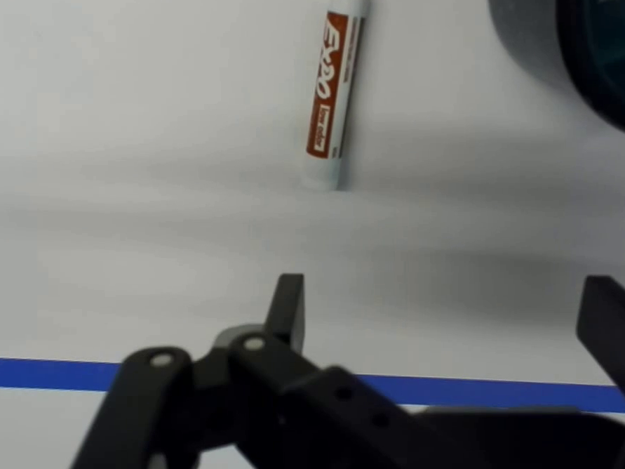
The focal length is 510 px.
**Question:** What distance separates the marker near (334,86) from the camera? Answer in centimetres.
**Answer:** 23 centimetres

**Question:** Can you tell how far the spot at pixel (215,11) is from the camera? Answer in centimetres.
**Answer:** 23 centimetres

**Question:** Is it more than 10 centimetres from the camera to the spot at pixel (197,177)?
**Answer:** yes

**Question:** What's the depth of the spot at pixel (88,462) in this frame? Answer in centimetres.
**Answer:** 8 centimetres

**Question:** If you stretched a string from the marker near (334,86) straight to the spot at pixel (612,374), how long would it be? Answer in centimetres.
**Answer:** 16 centimetres

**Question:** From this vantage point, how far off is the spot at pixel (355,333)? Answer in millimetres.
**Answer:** 311 millimetres

